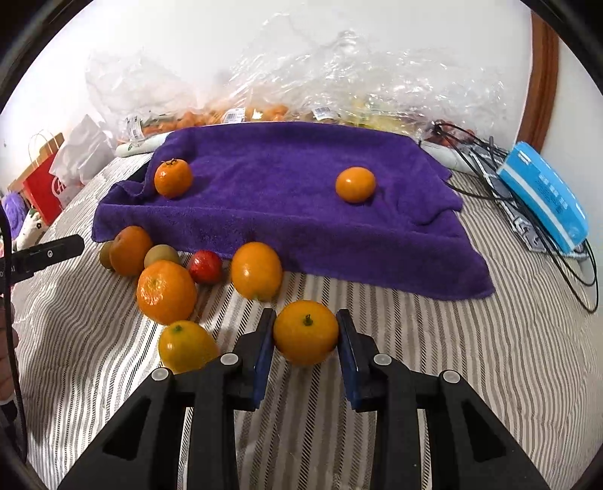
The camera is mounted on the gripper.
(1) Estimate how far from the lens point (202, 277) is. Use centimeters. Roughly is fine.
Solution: roughly 14 cm
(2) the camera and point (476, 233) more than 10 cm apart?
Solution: yes
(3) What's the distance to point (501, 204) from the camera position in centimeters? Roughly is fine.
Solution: roughly 21 cm
